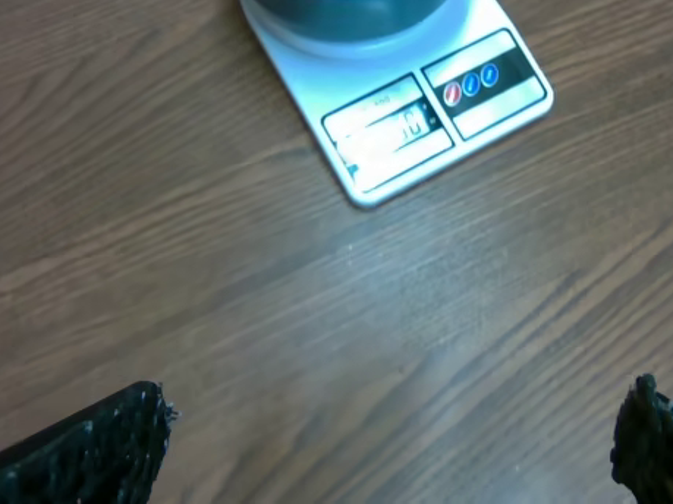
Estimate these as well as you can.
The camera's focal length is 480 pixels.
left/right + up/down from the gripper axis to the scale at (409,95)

Right: 6 mm, up: 22 mm.

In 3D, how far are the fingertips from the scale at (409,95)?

Approximately 244 mm.

